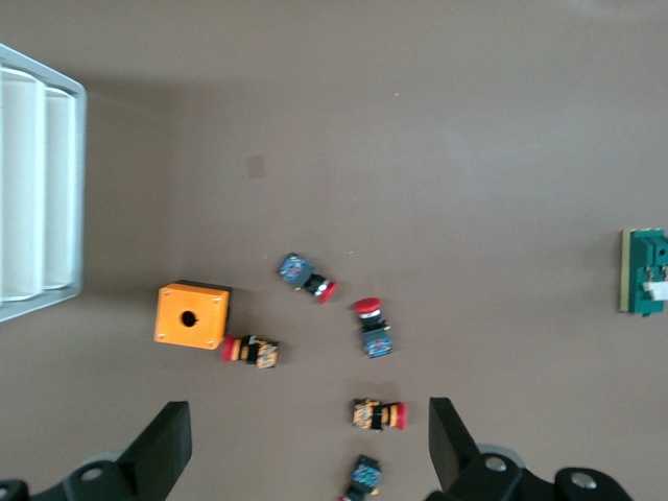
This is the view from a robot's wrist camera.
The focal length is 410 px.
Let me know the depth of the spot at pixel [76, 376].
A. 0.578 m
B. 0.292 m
A
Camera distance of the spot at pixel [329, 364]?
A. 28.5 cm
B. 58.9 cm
B
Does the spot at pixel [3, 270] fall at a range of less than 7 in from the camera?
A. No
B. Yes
A
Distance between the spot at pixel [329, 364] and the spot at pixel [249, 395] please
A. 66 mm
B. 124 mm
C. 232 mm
B
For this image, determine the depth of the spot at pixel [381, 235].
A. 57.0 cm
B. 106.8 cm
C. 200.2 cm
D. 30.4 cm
A
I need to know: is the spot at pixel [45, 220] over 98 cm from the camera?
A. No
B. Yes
A
